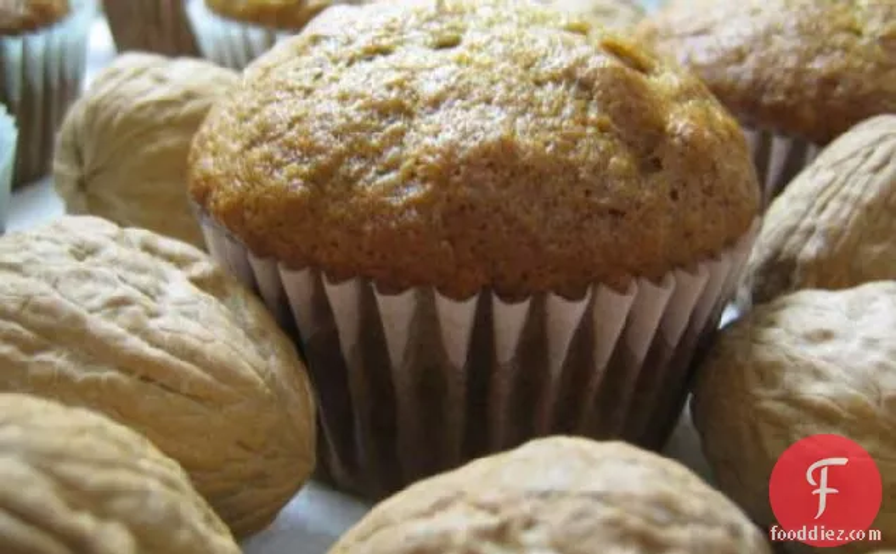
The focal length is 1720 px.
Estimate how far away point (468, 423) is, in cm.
24.2
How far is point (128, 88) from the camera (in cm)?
27.7
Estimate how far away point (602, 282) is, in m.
0.224
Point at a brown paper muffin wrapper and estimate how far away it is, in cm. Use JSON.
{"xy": [483, 362], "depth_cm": 23.4}
